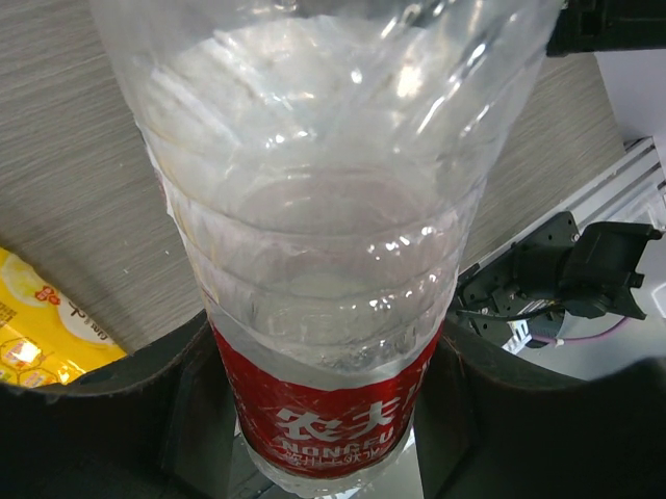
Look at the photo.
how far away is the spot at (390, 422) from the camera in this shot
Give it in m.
0.093 meters

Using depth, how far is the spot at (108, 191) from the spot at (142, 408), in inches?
12.1 inches

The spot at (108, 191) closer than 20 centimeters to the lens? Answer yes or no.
No

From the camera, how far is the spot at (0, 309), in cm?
24.6 centimeters

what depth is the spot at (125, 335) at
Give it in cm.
32.9 centimeters

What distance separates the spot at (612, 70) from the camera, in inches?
22.9 inches

